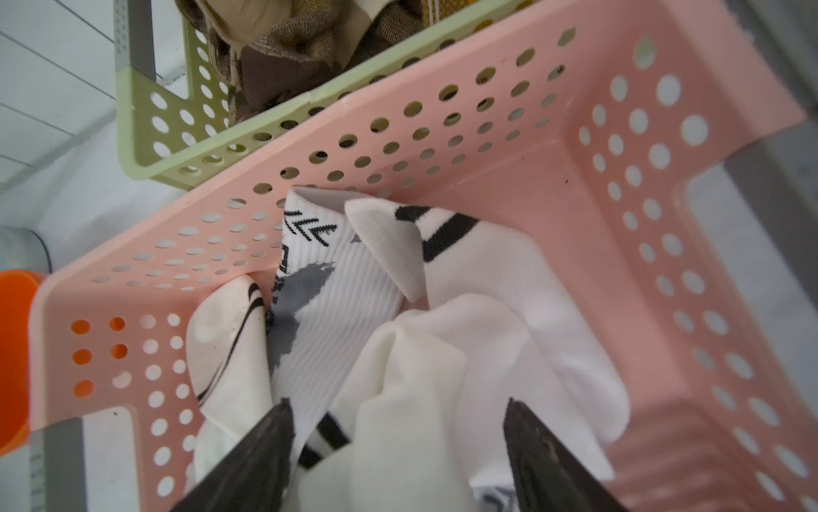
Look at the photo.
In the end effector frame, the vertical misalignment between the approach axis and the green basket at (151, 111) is 8.4cm up.
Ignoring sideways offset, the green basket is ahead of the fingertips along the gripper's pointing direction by 10.9cm.
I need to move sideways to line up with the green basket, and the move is 13.6cm left.
